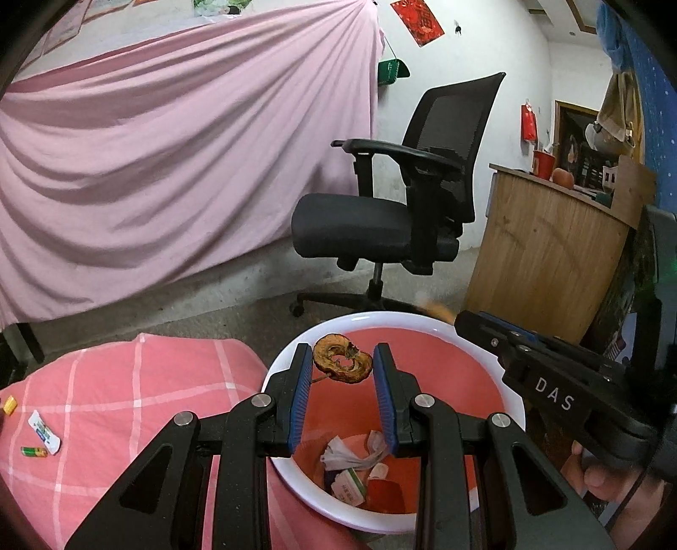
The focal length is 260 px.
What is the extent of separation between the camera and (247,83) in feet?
2.153

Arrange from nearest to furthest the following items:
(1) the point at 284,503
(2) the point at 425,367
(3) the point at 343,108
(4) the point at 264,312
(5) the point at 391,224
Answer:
(1) the point at 284,503 < (2) the point at 425,367 < (5) the point at 391,224 < (3) the point at 343,108 < (4) the point at 264,312

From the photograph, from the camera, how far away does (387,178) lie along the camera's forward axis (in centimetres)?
118.5

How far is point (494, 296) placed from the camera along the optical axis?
62.8 cm

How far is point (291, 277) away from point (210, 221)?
18.70 inches

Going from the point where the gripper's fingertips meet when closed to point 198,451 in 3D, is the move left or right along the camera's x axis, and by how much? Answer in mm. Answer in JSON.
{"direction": "left", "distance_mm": 42}

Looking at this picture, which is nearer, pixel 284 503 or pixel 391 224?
pixel 284 503

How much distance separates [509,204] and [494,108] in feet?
5.361

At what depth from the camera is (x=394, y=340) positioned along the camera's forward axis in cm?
34.3

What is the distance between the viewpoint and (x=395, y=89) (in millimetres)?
959

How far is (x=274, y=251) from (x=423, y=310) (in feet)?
2.154

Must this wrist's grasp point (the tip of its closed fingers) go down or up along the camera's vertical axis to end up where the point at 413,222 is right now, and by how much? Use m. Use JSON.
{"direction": "up", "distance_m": 0.160}

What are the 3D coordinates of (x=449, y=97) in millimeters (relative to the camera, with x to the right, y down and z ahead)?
(350, -602, 609)

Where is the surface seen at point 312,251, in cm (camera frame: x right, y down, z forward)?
(-6.0, -7.6, 56.6)

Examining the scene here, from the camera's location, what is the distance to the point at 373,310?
0.853 meters

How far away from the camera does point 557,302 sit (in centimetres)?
46.2

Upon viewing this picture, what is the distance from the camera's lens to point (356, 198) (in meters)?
0.868

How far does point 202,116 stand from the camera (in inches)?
25.01

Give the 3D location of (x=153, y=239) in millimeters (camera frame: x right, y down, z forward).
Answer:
(-642, -161, 718)

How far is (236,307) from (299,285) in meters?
0.318

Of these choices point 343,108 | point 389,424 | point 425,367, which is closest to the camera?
point 389,424

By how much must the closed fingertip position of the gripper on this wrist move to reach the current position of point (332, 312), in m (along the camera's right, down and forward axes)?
(-0.031, 0.078, 0.971)

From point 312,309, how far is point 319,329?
2.668ft

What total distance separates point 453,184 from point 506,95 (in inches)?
75.75

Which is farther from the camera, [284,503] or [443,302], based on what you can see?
[443,302]

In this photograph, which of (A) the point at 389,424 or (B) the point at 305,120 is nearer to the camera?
(A) the point at 389,424

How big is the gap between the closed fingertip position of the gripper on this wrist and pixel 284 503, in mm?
124
